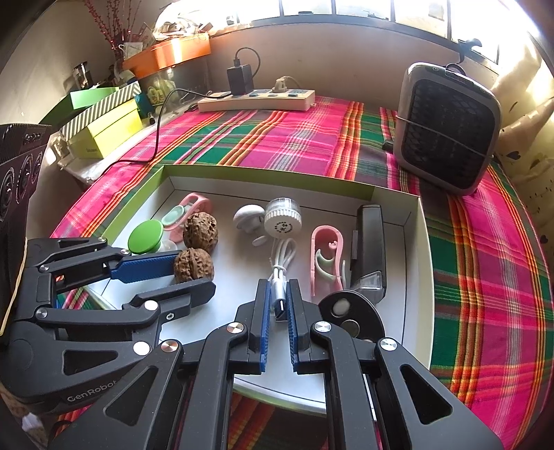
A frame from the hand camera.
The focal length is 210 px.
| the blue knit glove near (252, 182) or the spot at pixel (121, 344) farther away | No blue knit glove in view |
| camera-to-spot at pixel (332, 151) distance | 9.5 inches |
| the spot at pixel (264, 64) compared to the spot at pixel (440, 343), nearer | The spot at pixel (440, 343) |
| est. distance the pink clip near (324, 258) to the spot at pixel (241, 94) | 15.9 inches |
